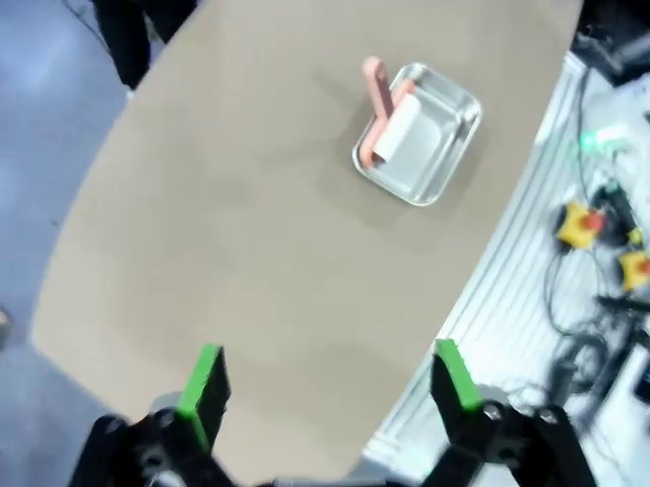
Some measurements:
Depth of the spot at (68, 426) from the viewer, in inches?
54 in.

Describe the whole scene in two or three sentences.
A wrist camera looks down on a tan table with a metal tray holding a white roller with a pinkish handle, and two black gripper fingers with green pads reach in from the bottom. To the right is a pale ridged surface with cables and yellow boxes with red buttons. At the upper left, someone's dark-clothed legs are visible against a bluish-grey floor.

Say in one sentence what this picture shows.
A gripper with green-tipped fingers is held above a tan tabletop where a small roller with a pinkish handle rests in a shiny metal tray.

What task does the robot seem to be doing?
Possibly picking up a paint roller

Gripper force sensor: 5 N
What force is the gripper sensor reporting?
5 N

